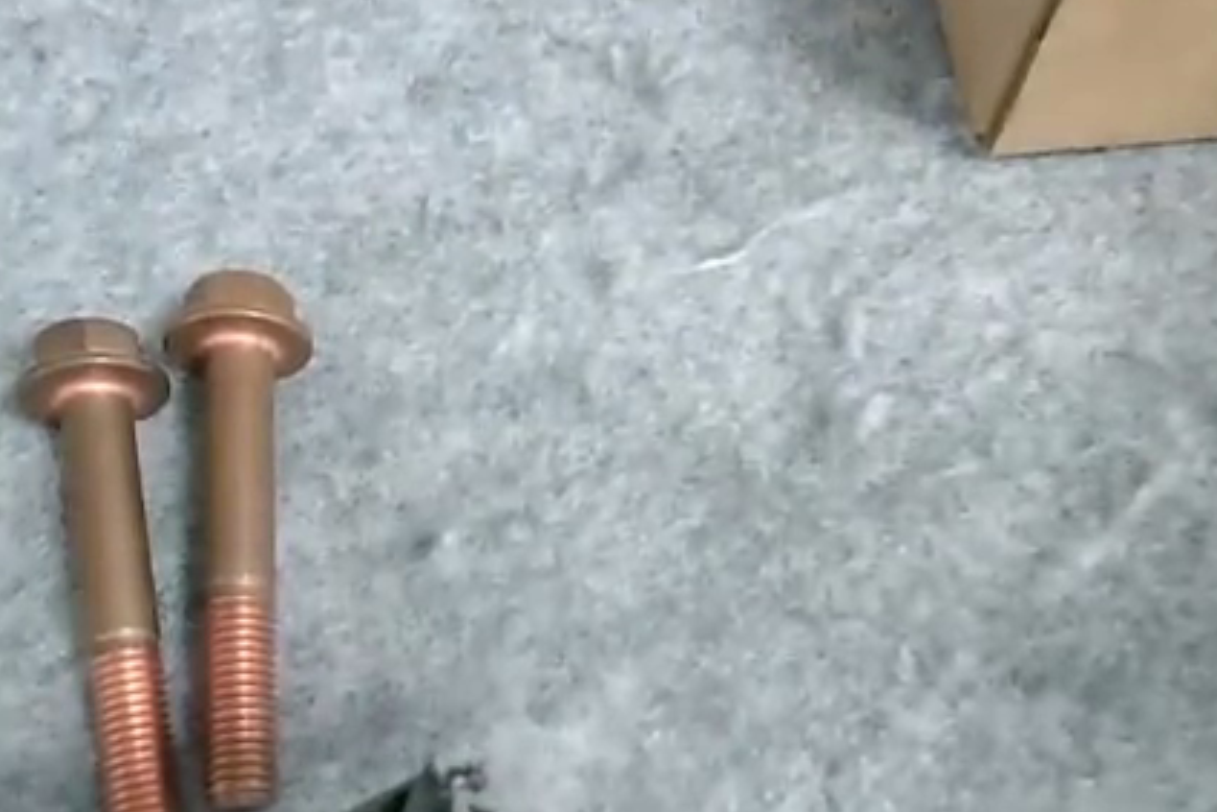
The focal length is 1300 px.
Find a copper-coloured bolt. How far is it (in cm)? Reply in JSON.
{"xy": [237, 332], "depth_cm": 18.0}
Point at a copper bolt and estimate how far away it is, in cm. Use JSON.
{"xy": [90, 381], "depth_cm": 17.8}
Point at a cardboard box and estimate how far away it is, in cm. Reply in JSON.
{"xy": [1100, 30], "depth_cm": 17.8}
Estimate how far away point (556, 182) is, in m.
0.202
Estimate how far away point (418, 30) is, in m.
0.215
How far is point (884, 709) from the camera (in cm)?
16.9
